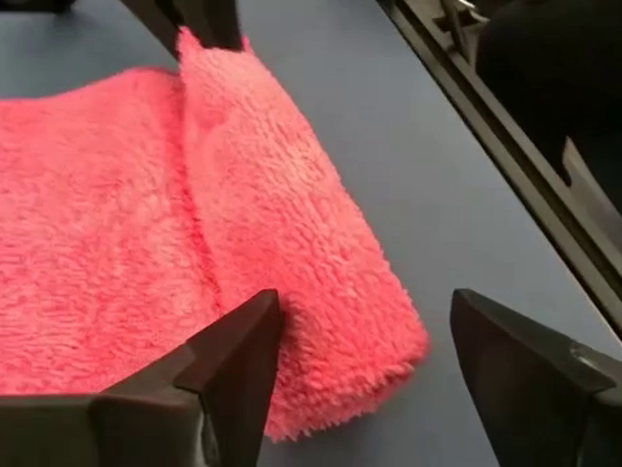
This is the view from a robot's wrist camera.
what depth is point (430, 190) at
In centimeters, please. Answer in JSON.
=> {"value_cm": 17.1}
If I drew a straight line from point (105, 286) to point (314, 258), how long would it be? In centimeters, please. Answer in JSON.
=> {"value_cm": 7.8}
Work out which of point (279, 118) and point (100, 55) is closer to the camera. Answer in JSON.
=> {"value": "point (279, 118)"}
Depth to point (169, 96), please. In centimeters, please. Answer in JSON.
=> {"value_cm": 18.7}
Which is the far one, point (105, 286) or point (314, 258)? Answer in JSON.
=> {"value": "point (105, 286)"}
